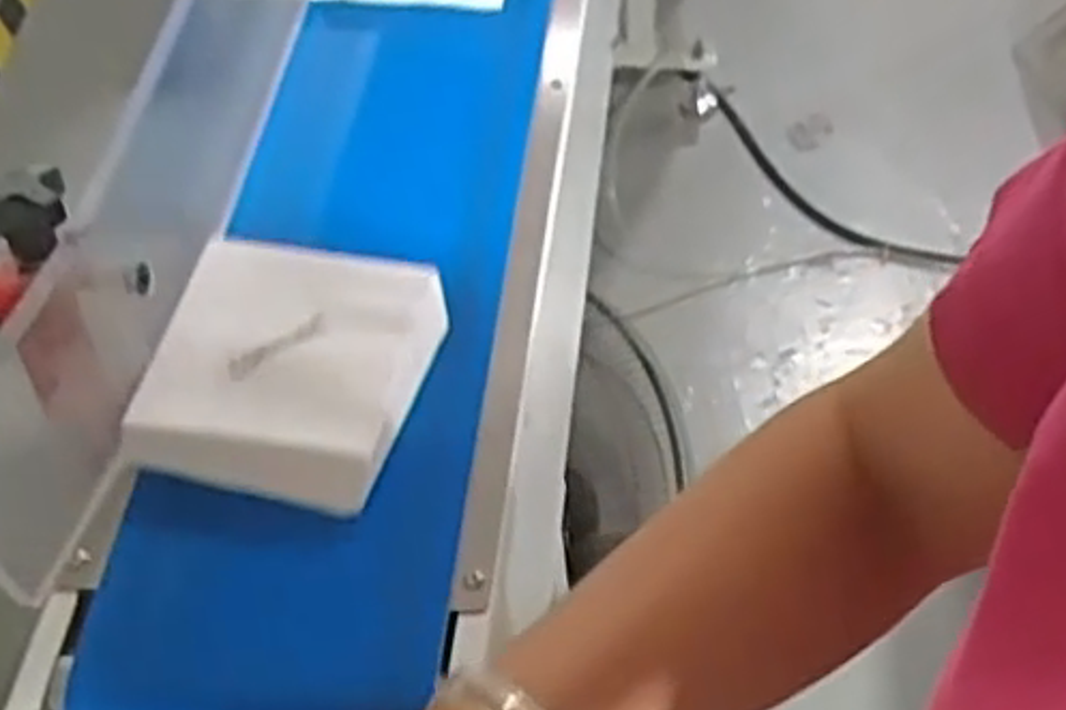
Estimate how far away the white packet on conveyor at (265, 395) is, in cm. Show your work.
Edges: (161, 340), (415, 401)
True size ≈ 12.5 cm
Apparent size = √((415 - 161)² + (401 - 340)²) = 261 px
Focal length ≈ 1230 px
Distance from the camera = focal length · true size / apparent size = 1230 · 12.5 / 261 = 58.9 cm
